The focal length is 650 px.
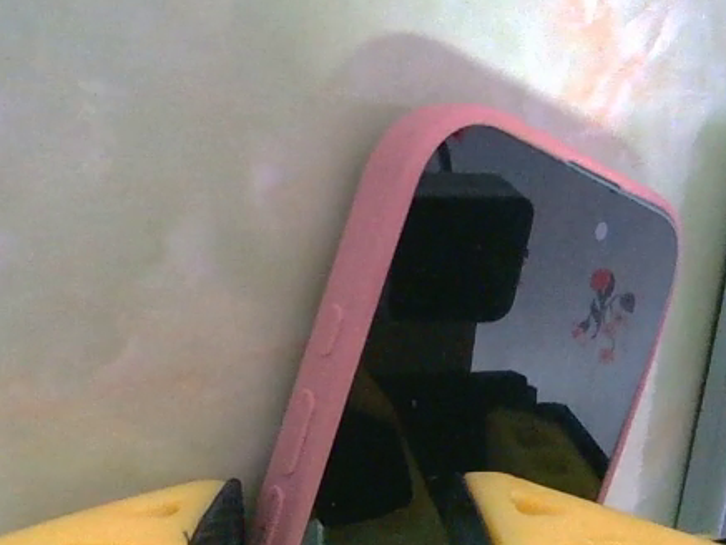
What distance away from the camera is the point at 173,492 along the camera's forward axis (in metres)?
0.081

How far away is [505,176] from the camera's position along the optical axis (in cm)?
9.8

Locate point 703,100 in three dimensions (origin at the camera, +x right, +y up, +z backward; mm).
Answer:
(74, 38, -143)

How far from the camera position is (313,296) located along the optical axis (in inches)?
3.72

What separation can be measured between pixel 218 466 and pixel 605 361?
2.98 inches

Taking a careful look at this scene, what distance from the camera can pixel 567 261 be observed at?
0.112m

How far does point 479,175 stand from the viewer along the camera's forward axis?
9.5 cm

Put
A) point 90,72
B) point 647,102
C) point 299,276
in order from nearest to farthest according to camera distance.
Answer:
point 90,72, point 299,276, point 647,102

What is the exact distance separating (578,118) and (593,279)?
0.030m

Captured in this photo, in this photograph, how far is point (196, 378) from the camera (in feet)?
0.283

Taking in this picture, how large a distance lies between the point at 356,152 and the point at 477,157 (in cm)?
1.7

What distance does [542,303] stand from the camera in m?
0.111

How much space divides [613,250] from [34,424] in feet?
0.321

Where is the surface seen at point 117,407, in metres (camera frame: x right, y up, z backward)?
(-0.031, -0.017, -0.081)

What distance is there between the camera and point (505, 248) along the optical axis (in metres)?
0.102

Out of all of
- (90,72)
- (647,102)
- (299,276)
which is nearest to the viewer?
(90,72)

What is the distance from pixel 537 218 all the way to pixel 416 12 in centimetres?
3.7

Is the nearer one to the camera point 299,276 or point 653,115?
point 299,276

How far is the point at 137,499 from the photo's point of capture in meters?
0.078

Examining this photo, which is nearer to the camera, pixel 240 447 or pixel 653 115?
pixel 240 447

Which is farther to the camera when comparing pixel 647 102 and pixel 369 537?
pixel 647 102

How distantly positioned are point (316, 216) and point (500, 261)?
3.0cm

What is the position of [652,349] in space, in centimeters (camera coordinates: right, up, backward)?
(5.9, -1.6, -13.6)
